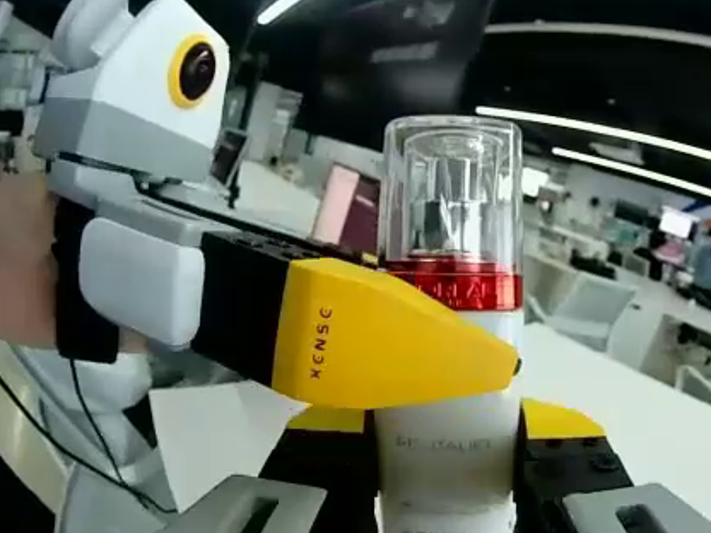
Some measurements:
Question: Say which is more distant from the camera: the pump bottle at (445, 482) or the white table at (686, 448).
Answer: the white table

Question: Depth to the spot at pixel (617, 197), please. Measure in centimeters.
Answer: 427.5 cm

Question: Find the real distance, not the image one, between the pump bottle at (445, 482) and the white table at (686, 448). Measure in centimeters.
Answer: 86.9 cm

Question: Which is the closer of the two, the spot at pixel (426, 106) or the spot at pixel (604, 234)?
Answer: the spot at pixel (426, 106)

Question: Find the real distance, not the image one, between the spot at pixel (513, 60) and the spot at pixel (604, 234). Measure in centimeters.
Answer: 298.3 cm

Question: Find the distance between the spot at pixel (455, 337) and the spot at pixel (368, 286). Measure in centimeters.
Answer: 2.0 cm

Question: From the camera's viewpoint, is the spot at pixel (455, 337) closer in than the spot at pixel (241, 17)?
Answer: yes

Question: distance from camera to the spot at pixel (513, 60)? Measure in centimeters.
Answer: 339.9 cm

